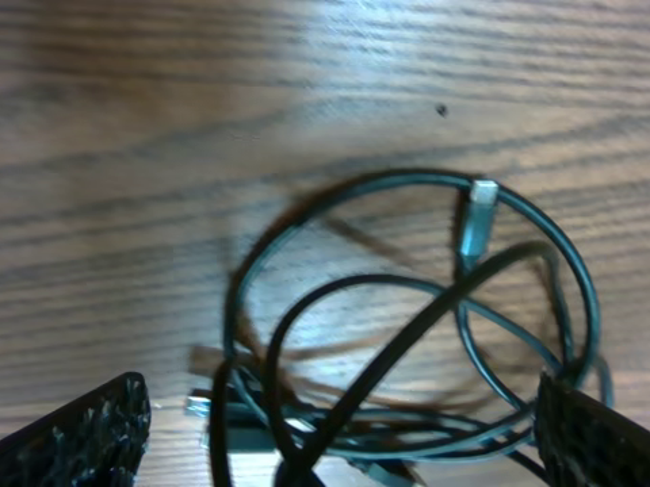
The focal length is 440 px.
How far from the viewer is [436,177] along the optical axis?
5.70 inches

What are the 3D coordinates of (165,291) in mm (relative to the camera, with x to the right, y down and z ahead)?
(-55, 17, 155)

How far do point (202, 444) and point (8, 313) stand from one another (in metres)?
0.093

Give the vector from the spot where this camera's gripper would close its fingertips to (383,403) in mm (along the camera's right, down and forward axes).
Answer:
(22, 38, 101)

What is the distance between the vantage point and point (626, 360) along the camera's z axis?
0.669ft

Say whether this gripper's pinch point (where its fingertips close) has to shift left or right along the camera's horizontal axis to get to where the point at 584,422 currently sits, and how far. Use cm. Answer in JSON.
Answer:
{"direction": "right", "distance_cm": 4.2}

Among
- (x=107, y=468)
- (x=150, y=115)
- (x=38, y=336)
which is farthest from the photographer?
(x=38, y=336)

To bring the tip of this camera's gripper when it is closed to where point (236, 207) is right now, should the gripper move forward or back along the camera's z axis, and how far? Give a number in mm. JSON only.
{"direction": "forward", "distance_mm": 48}

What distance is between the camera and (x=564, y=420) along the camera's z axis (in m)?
0.082

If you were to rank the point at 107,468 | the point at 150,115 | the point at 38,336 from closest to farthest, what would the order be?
the point at 107,468 → the point at 150,115 → the point at 38,336

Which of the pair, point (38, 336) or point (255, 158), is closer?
point (255, 158)

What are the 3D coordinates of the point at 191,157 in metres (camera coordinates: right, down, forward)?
(-0.040, -0.026, 0.135)

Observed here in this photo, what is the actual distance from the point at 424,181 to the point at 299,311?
6.6 cm

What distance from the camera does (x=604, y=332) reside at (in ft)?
0.633

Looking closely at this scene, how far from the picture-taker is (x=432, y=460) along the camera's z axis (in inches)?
8.16

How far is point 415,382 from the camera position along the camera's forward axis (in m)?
0.192

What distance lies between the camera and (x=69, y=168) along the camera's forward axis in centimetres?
13.2

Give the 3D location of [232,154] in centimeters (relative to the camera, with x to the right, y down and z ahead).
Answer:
(-2.8, -2.7, 13.6)

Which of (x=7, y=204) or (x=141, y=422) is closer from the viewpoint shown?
(x=141, y=422)

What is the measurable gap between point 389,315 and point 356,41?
0.100 metres

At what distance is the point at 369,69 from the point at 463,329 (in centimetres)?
11.0

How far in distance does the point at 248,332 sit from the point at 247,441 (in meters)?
0.054

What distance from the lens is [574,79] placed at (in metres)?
0.136

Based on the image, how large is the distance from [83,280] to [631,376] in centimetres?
24.8

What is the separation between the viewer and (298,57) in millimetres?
125

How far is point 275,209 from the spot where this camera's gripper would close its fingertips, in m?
0.071
